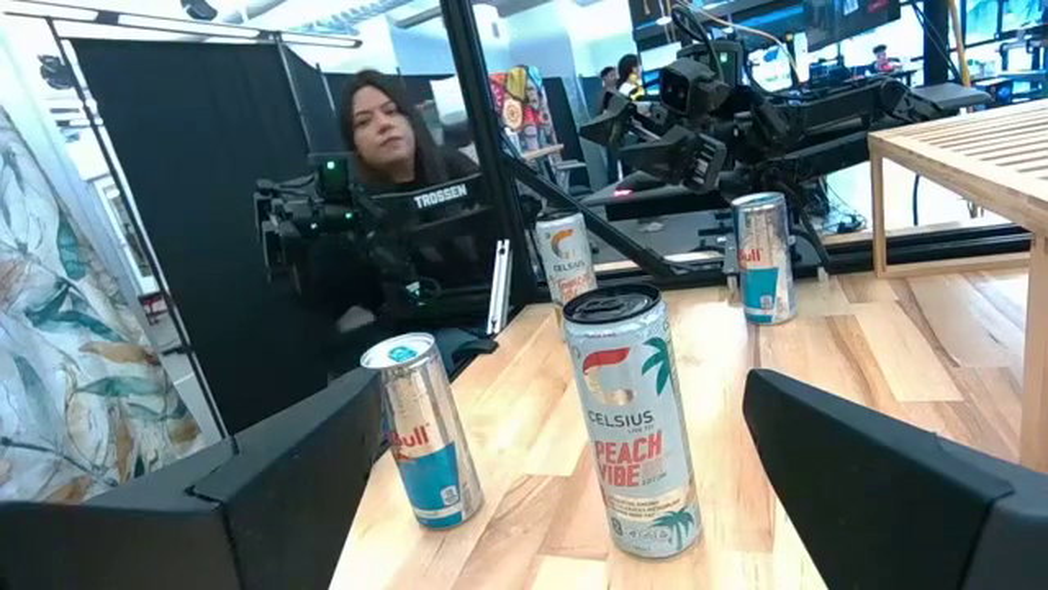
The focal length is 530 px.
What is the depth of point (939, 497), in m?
0.06
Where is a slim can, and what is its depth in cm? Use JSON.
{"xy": [423, 426], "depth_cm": 36.1}
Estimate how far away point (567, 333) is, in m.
0.28
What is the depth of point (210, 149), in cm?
216.1
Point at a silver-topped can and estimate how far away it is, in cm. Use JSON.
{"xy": [762, 218], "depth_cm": 54.0}
